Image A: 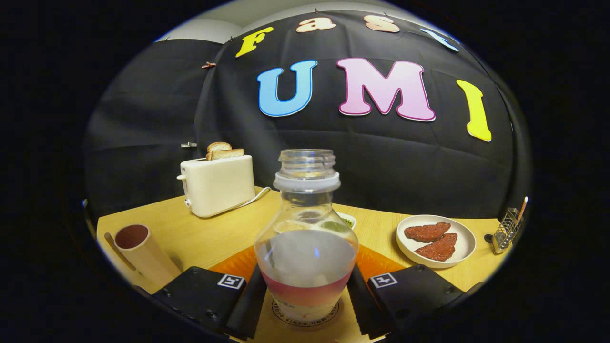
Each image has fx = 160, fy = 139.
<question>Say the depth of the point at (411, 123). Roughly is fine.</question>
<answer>16 inches</answer>
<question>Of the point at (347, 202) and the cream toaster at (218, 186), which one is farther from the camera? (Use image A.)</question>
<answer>the point at (347, 202)</answer>
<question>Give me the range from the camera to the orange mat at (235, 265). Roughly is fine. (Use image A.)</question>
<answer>3 inches</answer>
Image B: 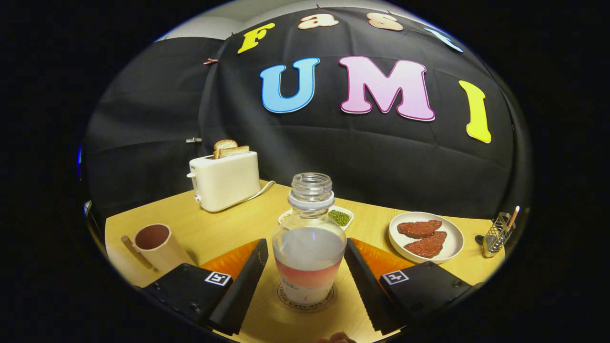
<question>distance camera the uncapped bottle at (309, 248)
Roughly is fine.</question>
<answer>4 inches</answer>
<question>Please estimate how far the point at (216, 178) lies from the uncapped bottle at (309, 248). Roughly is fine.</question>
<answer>15 inches</answer>
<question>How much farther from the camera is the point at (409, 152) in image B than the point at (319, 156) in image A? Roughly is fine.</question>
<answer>14 inches</answer>
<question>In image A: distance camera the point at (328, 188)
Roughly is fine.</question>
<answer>3 inches</answer>
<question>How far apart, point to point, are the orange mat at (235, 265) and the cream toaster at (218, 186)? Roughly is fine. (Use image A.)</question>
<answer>13 inches</answer>
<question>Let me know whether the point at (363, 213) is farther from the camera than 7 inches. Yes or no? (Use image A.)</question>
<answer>yes</answer>
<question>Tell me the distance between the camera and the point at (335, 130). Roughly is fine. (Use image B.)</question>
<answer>21 inches</answer>
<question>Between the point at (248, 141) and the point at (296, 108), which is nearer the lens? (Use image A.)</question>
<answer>the point at (296, 108)</answer>
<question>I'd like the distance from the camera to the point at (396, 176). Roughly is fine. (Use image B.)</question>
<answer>19 inches</answer>
